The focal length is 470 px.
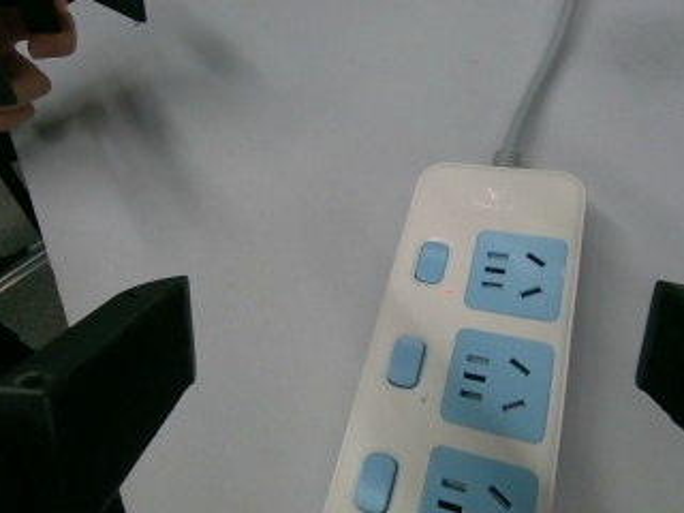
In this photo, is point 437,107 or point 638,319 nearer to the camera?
point 638,319

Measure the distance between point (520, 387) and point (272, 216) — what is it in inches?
6.30

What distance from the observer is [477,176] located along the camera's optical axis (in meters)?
0.20

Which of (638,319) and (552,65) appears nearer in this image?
(638,319)

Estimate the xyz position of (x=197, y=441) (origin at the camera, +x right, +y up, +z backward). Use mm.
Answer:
(-65, -84, -213)

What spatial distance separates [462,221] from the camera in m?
0.19

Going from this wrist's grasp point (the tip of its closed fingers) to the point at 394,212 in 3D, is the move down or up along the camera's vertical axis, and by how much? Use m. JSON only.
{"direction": "up", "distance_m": 0.029}

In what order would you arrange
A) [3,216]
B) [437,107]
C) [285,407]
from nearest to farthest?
[285,407] < [437,107] < [3,216]

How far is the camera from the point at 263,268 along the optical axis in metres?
0.25

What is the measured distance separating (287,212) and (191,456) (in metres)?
0.13

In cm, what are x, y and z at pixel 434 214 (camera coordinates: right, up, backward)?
(4.0, 1.8, -19.7)

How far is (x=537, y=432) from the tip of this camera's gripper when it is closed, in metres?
0.08

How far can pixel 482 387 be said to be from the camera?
0.520 feet

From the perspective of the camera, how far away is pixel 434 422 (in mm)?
158

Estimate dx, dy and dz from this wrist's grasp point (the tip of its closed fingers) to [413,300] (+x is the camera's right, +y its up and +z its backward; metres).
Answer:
(0.013, -0.011, -0.070)

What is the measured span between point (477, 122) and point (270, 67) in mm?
157

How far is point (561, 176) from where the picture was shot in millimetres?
188

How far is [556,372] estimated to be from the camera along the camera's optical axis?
0.504 ft

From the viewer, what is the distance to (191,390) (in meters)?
0.23

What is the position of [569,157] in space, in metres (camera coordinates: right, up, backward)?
(0.112, 0.049, -0.223)

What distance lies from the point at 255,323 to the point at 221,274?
38mm

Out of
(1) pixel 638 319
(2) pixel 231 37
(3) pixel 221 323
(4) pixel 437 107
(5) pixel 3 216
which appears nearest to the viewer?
(1) pixel 638 319

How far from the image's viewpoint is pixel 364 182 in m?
0.25

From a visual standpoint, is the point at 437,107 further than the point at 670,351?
Yes

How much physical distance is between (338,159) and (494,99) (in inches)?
3.66

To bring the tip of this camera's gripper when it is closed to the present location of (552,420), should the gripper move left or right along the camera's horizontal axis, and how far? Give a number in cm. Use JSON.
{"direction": "right", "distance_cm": 5.4}

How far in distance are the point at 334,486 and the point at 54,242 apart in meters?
0.25
